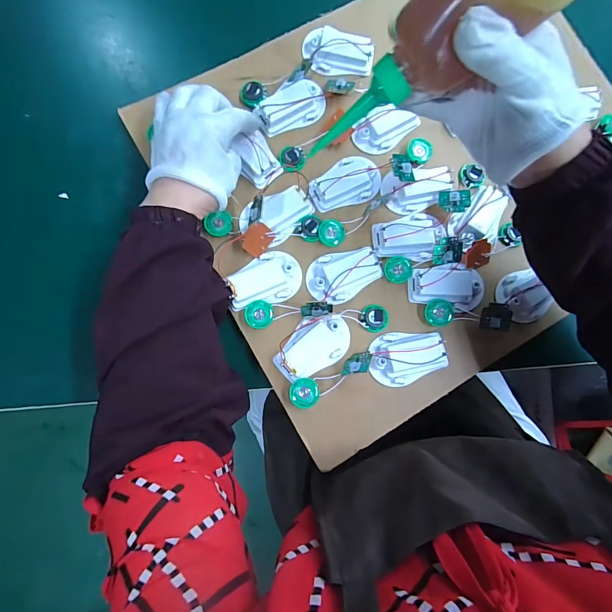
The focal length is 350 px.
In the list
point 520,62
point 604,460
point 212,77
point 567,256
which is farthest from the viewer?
point 604,460

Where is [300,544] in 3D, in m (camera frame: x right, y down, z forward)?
(-0.004, 0.169, 0.247)

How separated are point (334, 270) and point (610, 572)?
0.936 ft

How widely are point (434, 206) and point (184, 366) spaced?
0.306 meters

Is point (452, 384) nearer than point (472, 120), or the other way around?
point (472, 120)

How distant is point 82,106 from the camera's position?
39.1cm

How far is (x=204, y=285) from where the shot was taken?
0.313m

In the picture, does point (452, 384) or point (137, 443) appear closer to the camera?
point (137, 443)

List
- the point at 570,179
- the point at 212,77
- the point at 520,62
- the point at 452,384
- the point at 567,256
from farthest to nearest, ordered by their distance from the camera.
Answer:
the point at 212,77
the point at 452,384
the point at 567,256
the point at 570,179
the point at 520,62

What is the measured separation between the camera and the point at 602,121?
0.405m

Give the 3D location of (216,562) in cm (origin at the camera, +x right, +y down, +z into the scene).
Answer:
(-5.7, 16.5, 22.4)

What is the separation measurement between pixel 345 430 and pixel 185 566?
0.583ft

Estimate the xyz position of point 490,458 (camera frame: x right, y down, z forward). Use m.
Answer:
(0.148, 0.122, 0.274)

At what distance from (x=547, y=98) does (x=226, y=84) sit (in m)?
0.319

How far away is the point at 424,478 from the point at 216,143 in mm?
329

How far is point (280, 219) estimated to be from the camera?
368mm

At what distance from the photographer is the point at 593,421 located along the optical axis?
2.272ft

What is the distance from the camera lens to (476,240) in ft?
1.234

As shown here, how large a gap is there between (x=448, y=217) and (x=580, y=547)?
0.304m

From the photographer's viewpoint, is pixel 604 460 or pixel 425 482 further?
pixel 604 460

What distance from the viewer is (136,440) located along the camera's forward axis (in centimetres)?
26.6

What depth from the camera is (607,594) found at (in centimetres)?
16.9

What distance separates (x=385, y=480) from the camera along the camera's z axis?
0.273 metres
